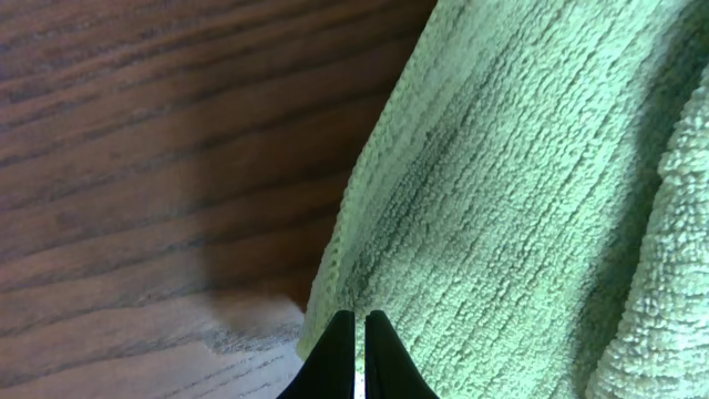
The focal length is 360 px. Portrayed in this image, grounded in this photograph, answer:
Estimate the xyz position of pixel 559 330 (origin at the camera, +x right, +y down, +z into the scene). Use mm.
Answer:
(64, 41, 113)

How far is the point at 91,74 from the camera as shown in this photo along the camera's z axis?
0.093 metres

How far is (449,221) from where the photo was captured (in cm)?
10.4

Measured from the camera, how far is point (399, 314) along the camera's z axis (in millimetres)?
107

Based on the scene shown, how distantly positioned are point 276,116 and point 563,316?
4.19 inches

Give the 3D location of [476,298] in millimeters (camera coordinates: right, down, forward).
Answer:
(36, 30, 108)

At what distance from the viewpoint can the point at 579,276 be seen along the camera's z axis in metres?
0.111

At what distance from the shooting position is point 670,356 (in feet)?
0.311

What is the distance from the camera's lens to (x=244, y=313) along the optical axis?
0.107 metres

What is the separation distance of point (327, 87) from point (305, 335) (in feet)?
0.238

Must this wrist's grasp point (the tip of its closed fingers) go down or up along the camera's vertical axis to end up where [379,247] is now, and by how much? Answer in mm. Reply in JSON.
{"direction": "up", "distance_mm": 20}

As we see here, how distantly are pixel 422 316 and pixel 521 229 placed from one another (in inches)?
1.54

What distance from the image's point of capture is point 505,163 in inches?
4.07

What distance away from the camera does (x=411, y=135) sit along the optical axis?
9.8 centimetres

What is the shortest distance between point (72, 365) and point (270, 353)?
0.058m

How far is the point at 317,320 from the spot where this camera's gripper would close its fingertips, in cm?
1.3

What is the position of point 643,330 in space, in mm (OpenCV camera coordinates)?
(78, 36, 97)

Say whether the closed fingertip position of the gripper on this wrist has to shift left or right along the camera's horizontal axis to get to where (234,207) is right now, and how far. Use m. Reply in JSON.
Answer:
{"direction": "left", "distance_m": 0.034}

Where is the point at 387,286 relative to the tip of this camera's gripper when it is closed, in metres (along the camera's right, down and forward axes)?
(0.010, -0.009, 0.009)

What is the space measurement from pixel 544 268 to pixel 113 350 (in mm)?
131

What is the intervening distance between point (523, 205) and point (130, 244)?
0.113 meters

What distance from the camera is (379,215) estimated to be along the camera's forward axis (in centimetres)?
10.0
